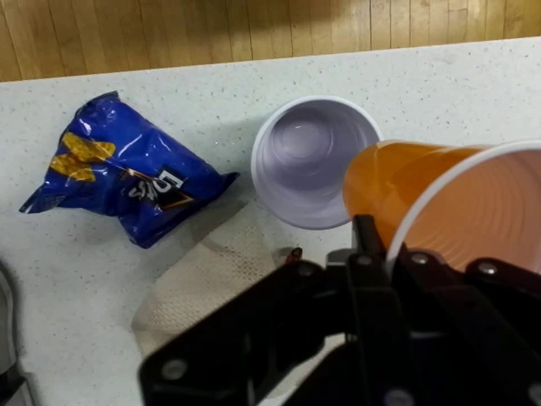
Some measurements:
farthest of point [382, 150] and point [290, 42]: Point [290, 42]
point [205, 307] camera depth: 38.3 centimeters
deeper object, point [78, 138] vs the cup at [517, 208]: Point [78, 138]
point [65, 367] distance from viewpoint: 46.0 centimeters
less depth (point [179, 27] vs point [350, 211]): Point [350, 211]
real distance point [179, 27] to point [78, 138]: 96.4 centimeters
